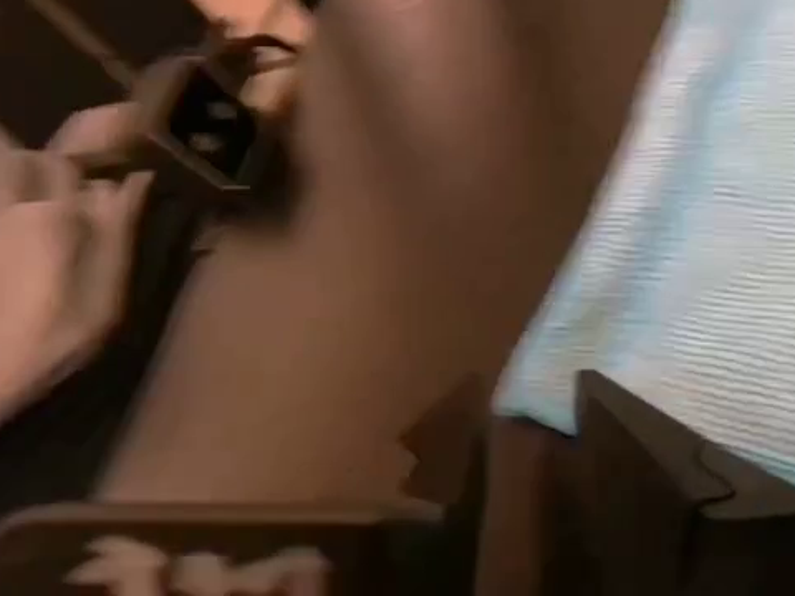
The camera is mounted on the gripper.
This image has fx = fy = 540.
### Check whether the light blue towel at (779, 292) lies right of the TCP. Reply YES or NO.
YES

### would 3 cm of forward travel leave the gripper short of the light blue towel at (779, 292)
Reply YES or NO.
NO

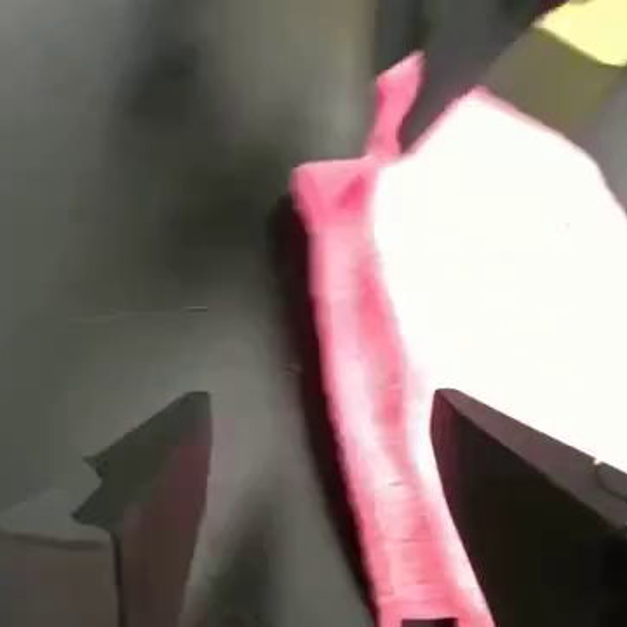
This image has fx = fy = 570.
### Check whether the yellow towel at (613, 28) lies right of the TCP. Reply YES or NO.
YES

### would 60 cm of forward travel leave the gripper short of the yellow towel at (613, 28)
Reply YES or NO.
NO

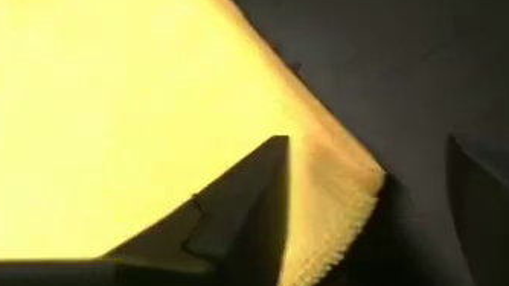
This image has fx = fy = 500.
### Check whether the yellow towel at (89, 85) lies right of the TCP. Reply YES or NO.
NO

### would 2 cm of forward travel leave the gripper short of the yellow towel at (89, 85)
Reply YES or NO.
YES

